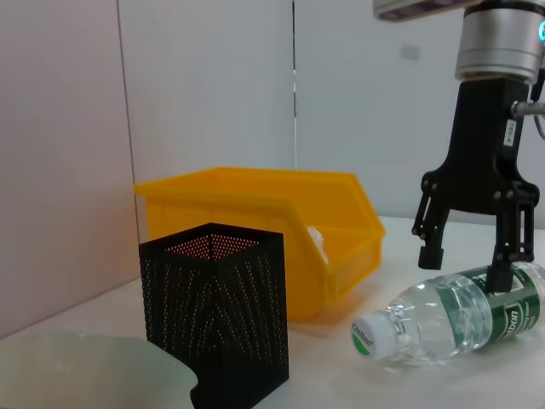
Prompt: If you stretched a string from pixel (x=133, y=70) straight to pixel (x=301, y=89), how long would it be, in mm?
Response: 382 millimetres

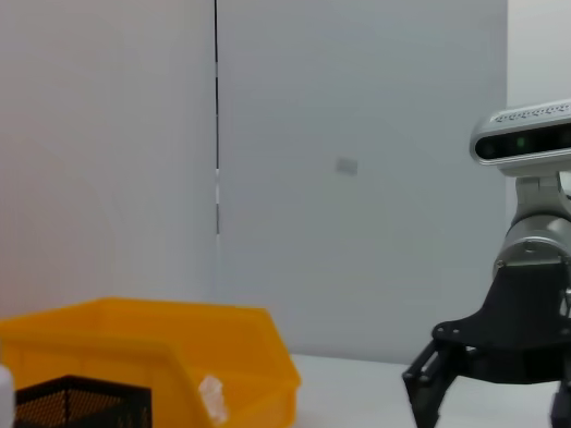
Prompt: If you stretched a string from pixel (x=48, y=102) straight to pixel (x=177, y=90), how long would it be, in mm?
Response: 229 millimetres

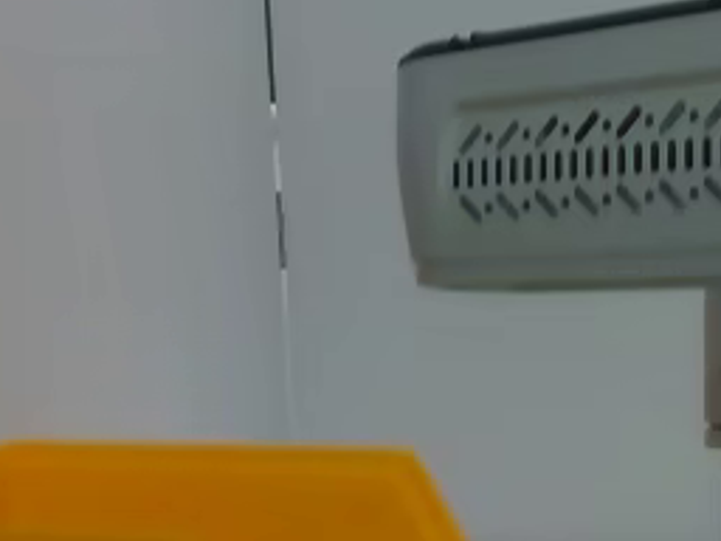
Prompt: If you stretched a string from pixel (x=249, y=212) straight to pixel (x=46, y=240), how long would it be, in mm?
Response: 179 millimetres

